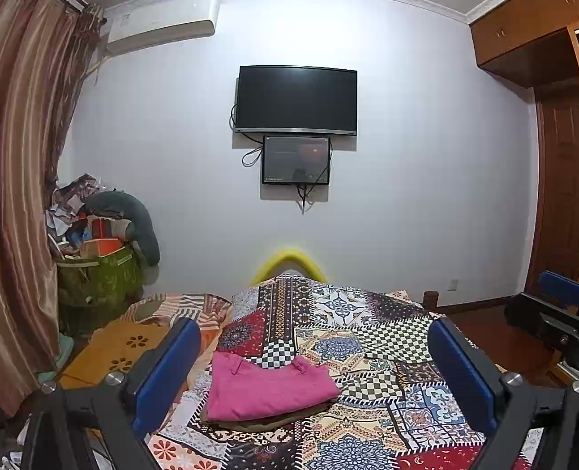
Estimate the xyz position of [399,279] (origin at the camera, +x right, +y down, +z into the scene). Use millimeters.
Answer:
(772, 315, 1818)

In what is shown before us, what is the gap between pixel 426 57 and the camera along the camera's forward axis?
151.9cm

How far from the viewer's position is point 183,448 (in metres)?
0.33

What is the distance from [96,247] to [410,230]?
195.6 centimetres

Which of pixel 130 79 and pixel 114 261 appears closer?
pixel 114 261

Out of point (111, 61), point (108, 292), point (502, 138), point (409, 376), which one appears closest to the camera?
point (409, 376)

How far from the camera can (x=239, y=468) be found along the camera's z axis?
1.069 feet

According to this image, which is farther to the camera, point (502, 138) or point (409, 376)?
point (502, 138)

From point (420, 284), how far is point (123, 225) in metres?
2.05

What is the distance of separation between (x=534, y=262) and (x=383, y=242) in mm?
1490

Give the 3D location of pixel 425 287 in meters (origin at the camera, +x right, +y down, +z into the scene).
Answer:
(1.001, 0.387, 1.845)

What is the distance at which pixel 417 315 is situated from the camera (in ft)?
2.65

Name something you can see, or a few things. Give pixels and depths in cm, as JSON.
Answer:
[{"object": "TV", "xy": [296, 101], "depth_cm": 150.9}]

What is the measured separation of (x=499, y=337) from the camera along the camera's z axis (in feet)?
4.78

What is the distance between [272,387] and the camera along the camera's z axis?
1.550 ft

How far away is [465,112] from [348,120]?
0.98m

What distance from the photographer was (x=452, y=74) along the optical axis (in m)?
1.54

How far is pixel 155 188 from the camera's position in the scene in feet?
5.34
